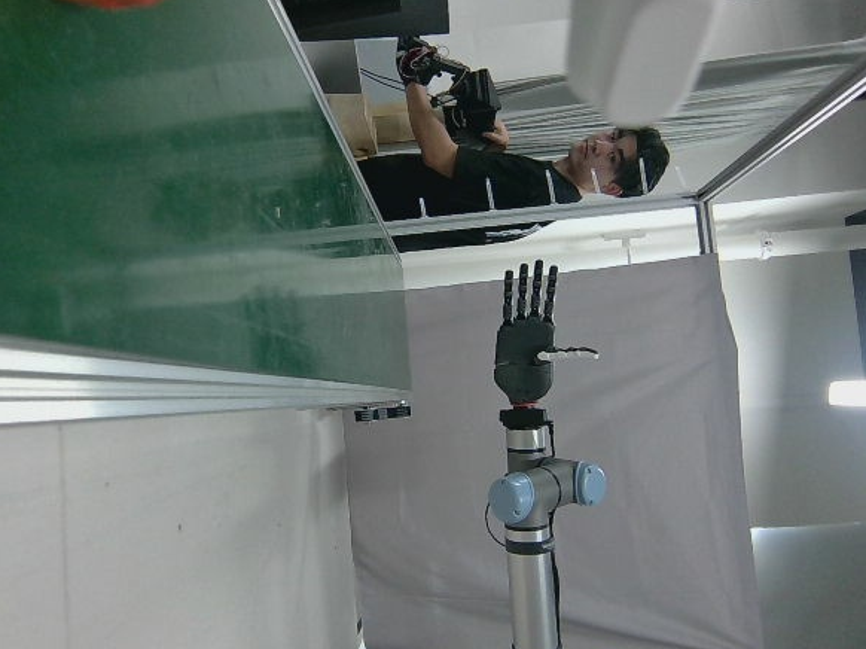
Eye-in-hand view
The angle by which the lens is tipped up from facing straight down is 88 deg.
